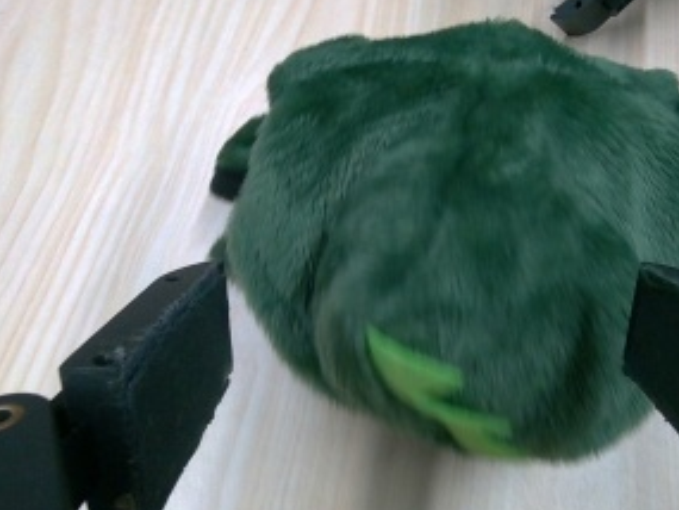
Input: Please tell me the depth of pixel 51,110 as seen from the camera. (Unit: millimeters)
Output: approximately 227 mm
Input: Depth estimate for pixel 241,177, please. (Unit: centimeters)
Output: approximately 19.7 cm
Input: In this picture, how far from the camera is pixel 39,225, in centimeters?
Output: approximately 20.7 cm
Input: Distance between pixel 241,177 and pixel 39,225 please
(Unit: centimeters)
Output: approximately 8.1 cm
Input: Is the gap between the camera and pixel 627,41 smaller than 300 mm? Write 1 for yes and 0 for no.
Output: 1
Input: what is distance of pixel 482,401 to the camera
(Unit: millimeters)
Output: approximately 118 mm
